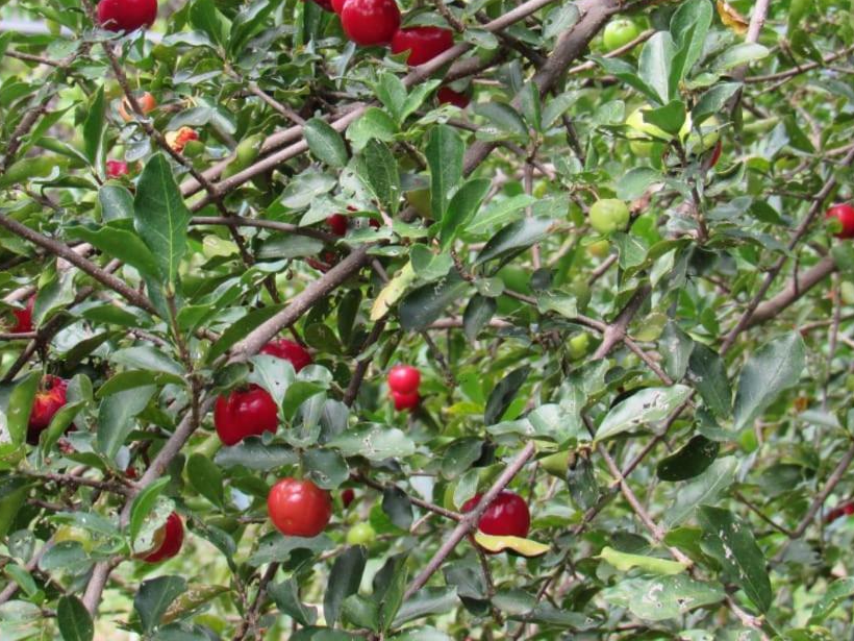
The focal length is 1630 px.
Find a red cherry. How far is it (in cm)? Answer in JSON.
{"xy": [503, 515], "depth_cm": 52.8}
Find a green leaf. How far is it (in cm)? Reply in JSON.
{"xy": [161, 217], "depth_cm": 43.8}
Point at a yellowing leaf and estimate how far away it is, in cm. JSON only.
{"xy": [509, 544], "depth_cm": 48.5}
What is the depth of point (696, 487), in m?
0.46
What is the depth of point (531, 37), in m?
0.58
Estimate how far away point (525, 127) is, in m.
0.54
